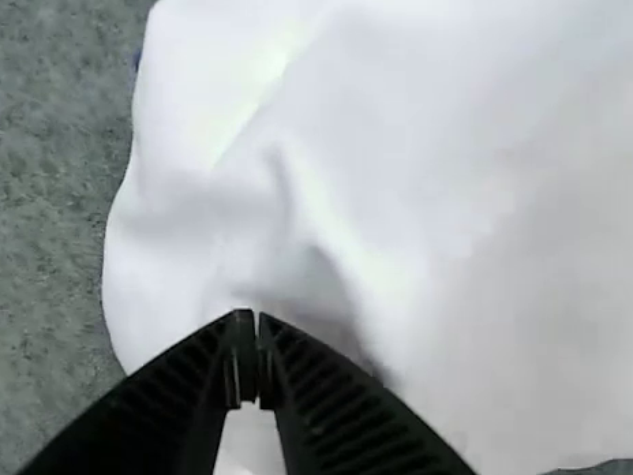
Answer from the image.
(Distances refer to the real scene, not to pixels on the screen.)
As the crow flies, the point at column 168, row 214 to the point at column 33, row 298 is 69 millimeters.
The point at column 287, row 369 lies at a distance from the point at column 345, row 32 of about 84 millimeters.
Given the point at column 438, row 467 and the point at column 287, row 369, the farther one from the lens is the point at column 287, row 369.
